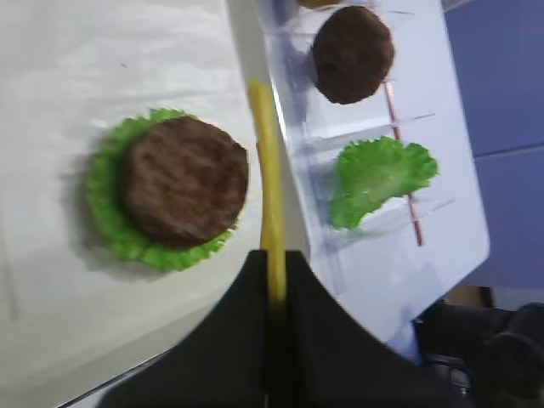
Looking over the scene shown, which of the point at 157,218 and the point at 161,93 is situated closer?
the point at 157,218

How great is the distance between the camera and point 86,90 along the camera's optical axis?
28.8 centimetres

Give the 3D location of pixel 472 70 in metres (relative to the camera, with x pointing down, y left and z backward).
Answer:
(-0.310, -0.539, -1.137)

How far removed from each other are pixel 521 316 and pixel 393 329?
6.36 inches

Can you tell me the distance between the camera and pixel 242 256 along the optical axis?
1.159 feet

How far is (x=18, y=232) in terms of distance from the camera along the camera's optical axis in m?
0.250

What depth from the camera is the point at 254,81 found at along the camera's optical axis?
37.7 centimetres

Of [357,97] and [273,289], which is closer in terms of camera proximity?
[273,289]

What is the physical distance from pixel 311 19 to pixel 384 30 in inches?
3.98

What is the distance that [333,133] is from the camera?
45.3cm

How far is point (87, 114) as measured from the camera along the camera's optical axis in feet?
0.939

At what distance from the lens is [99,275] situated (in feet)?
0.907

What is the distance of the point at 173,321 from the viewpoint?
0.306 meters

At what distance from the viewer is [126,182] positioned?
26.2cm

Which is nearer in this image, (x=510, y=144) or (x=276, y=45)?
(x=276, y=45)

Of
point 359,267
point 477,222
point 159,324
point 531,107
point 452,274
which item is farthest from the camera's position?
point 531,107

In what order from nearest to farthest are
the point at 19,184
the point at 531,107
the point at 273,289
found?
1. the point at 273,289
2. the point at 19,184
3. the point at 531,107

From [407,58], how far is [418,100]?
2.35 inches

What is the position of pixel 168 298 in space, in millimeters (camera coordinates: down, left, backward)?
(83, 76, -306)

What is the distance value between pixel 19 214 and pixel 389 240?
1.284 feet

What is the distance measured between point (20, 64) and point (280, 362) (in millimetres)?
262

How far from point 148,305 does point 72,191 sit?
9.4 cm

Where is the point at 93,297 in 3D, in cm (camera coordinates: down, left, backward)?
(7.3, 11.7, -27.2)
